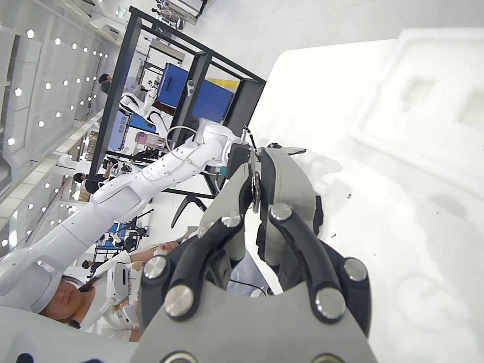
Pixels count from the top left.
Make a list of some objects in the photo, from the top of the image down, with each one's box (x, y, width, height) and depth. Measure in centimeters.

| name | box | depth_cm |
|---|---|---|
| black metal frame | [89, 7, 177, 192] | 130.1 |
| blue panel | [158, 63, 30, 45] | 197.3 |
| blue panel | [192, 80, 40, 43] | 237.3 |

